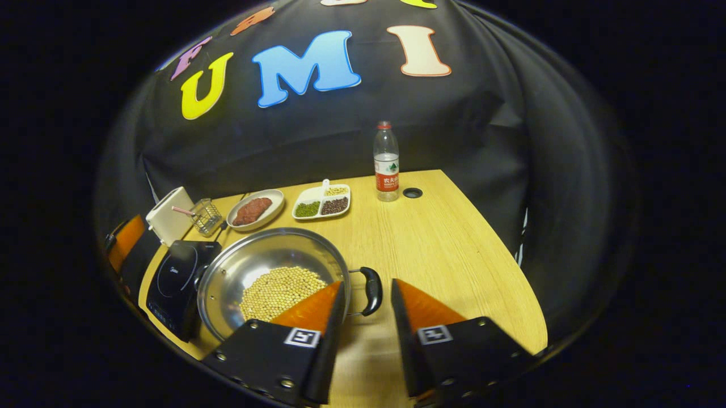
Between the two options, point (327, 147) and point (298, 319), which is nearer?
point (298, 319)

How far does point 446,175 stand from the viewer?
57.9 centimetres

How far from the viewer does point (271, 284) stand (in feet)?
0.91

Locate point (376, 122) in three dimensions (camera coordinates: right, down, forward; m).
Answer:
(0.040, -0.307, 0.518)

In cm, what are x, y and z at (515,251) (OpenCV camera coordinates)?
(67.9, 22.1, 58.4)

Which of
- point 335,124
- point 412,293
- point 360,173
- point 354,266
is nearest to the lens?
point 412,293

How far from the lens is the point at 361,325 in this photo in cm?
21.6

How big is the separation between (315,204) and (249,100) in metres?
0.50

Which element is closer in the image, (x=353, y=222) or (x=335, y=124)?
(x=353, y=222)

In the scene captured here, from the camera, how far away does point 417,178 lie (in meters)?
0.58

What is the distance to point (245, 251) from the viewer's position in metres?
0.30

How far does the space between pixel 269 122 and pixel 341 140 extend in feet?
0.89

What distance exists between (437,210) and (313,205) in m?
0.33

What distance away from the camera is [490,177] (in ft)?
1.79

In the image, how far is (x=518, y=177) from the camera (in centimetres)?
47.2

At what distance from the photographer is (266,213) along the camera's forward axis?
19.88 inches

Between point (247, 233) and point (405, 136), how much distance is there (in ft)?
1.93
